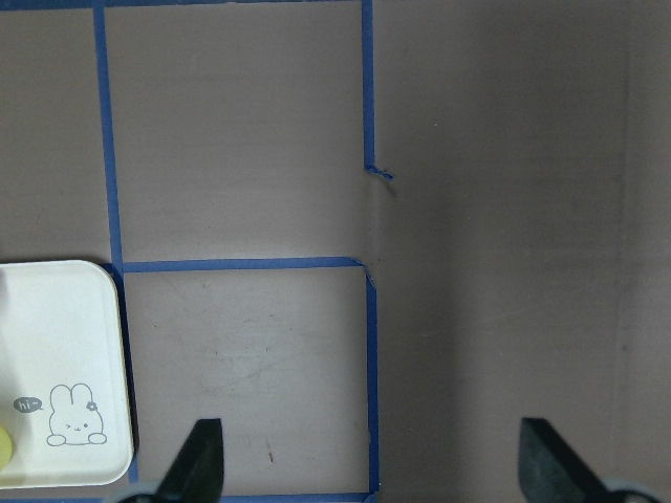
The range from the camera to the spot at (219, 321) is 466 mm.
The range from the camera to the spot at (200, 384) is 473 mm.
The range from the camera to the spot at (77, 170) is 449 mm.
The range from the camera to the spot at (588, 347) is 470 mm.
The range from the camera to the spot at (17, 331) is 465 mm.
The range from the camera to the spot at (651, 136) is 447 mm.
